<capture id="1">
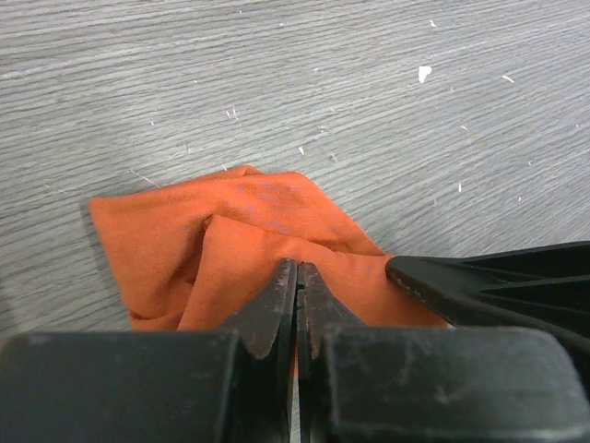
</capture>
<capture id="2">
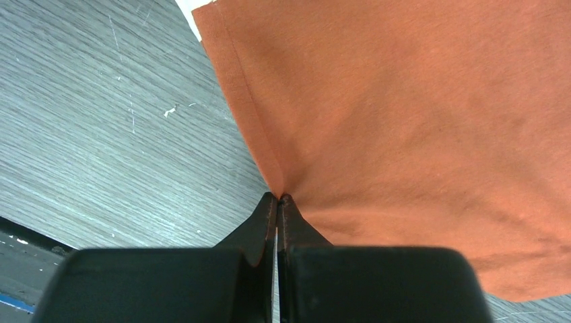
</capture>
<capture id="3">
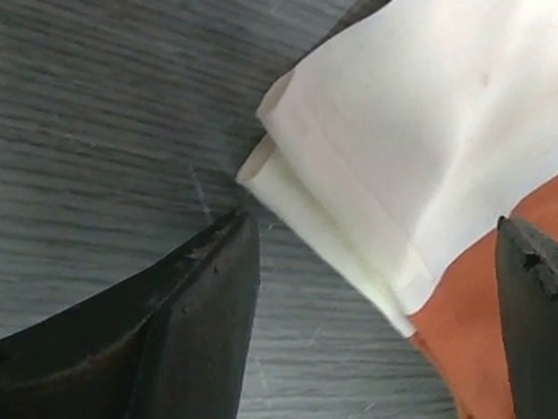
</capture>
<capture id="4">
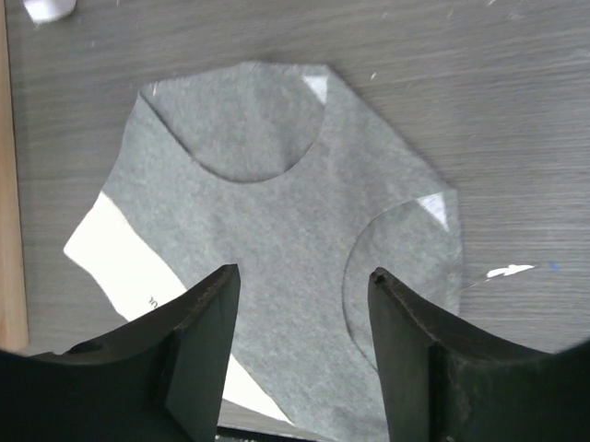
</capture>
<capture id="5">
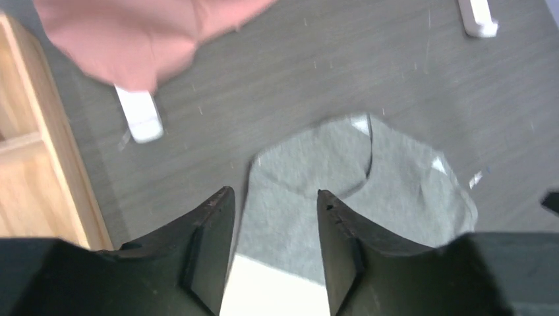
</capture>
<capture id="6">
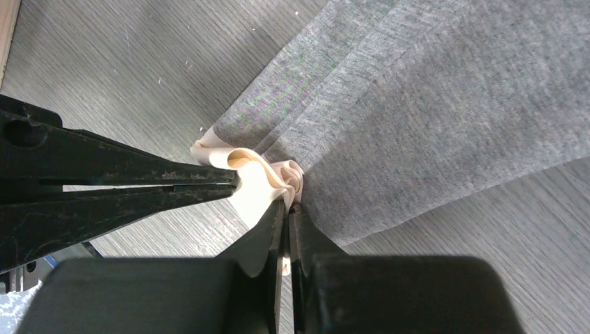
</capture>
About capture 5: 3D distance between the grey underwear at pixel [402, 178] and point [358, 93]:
12.3 cm
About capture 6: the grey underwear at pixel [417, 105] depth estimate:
11.1 cm
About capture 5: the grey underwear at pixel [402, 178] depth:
36.6 cm
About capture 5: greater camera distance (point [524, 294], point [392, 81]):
point [392, 81]
